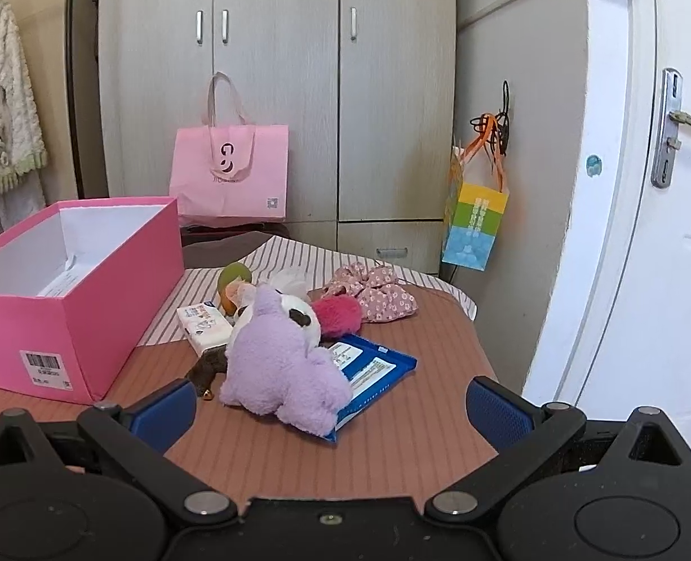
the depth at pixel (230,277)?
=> roughly 48.7 cm
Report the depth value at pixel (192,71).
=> roughly 100.6 cm
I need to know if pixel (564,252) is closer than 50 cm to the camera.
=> no
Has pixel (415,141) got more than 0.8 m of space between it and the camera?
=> yes
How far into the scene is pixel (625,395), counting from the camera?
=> roughly 79.4 cm
